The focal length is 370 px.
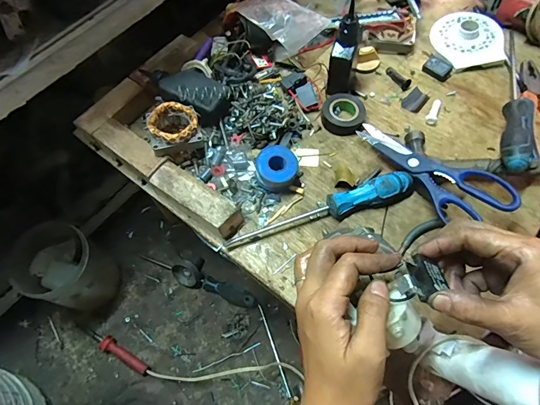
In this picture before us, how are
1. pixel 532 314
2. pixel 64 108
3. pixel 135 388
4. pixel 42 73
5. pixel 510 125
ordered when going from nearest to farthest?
pixel 532 314 → pixel 510 125 → pixel 42 73 → pixel 135 388 → pixel 64 108

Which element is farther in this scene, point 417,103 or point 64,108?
point 64,108

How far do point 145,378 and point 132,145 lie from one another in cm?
45.7

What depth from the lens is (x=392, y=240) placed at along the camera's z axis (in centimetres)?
45.7

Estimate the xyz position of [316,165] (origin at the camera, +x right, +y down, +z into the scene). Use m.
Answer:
(0.065, -0.052, 0.512)

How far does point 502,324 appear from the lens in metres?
0.24

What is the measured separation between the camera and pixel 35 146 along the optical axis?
2.394 ft

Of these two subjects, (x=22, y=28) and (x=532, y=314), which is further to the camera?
(x=22, y=28)

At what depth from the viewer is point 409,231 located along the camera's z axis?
46.0cm

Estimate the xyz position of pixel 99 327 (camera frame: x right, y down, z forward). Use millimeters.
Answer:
(-351, 257, 751)

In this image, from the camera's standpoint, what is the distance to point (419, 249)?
28.7cm

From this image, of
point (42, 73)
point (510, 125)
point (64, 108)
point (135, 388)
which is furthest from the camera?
point (64, 108)

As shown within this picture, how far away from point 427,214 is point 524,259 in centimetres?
22.6

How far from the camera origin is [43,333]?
0.75 m

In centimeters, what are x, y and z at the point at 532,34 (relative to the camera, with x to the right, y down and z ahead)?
(40.9, -26.2, 57.2)

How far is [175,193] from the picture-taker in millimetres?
466

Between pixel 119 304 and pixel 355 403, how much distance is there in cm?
64.8

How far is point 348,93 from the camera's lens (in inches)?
21.88

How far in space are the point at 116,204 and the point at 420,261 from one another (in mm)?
742

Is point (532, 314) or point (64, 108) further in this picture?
point (64, 108)

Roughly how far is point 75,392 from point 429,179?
0.73 meters

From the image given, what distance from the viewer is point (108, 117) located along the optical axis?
1.731ft

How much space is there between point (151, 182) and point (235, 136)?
14.0 centimetres
